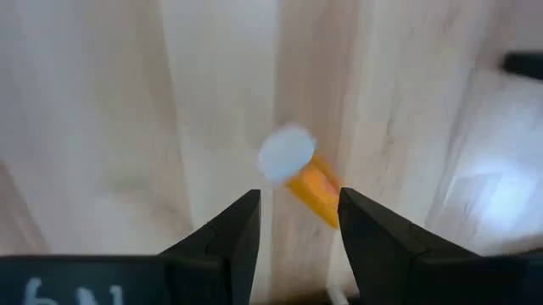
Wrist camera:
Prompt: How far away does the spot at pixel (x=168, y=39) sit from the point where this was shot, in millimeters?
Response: 102 mm

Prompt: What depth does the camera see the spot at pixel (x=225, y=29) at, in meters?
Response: 0.11 m

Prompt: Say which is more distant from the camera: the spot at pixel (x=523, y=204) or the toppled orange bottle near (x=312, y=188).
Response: the spot at pixel (x=523, y=204)

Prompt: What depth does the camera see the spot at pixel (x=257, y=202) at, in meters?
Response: 0.09 m

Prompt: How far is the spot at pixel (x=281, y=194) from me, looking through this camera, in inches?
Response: 6 in

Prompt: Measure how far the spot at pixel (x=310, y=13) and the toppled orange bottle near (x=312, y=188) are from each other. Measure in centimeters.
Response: 8 cm

